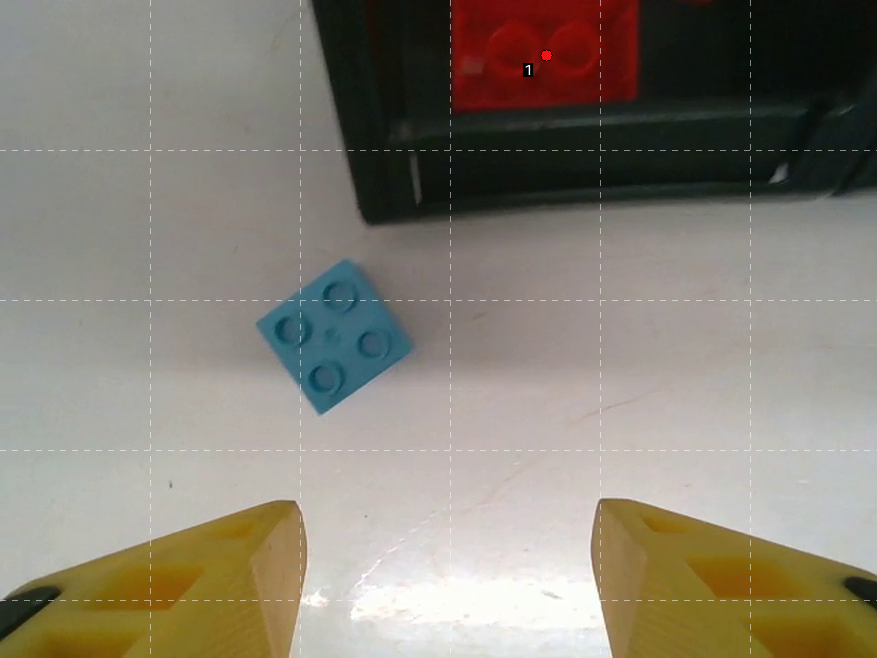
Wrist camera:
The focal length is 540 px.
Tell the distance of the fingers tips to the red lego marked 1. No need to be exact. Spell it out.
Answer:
one hundred seventeen millimetres
